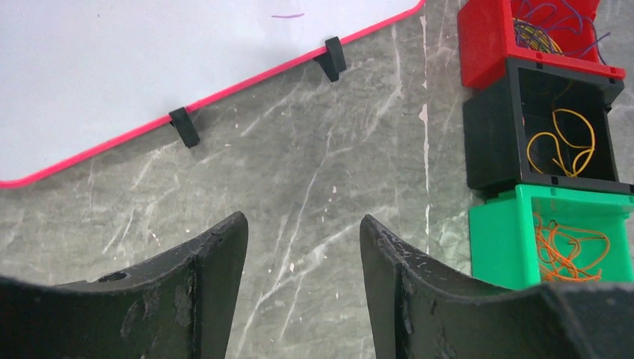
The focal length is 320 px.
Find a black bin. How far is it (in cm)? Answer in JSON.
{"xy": [507, 112], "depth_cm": 29.2}
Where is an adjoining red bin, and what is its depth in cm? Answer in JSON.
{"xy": [485, 15], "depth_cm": 33.5}
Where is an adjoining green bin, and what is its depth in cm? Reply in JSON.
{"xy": [505, 259], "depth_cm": 28.4}
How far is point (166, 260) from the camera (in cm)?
9.0
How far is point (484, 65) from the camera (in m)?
0.333
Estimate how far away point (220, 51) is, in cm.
26.1
